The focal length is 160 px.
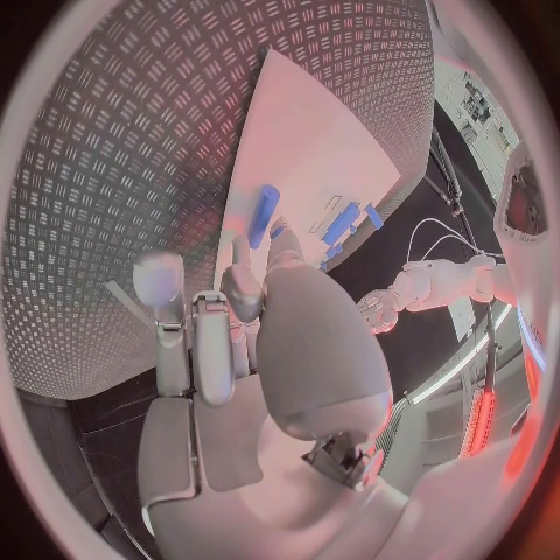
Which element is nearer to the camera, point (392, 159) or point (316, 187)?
point (316, 187)

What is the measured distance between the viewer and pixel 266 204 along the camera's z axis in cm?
10.7

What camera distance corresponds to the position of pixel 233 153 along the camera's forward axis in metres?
0.08

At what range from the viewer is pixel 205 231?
0.12 metres

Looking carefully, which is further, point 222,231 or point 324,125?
point 222,231

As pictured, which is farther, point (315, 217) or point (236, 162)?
point (315, 217)

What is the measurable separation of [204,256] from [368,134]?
0.623ft

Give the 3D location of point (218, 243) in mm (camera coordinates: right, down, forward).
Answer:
(-52, -27, 139)

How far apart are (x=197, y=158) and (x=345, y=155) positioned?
13.3 centimetres

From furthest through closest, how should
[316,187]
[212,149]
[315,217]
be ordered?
[315,217], [316,187], [212,149]

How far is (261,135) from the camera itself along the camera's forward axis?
3.02 inches

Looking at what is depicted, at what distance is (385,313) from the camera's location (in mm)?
336

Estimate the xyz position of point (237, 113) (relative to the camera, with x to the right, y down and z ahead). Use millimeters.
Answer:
(-20, -70, 64)

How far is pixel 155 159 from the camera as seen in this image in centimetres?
5.6

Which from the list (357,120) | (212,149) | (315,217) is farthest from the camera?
(315,217)

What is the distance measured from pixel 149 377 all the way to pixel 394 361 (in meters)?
1.54

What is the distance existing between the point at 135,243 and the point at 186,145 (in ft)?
0.21

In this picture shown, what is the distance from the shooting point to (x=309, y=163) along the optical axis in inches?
4.50

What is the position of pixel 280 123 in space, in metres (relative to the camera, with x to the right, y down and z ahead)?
(0.003, -0.074, 0.075)

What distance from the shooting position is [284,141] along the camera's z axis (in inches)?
3.43

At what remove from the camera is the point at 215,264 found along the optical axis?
0.530ft

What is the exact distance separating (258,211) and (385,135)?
179mm

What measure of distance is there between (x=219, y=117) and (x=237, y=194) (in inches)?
1.78
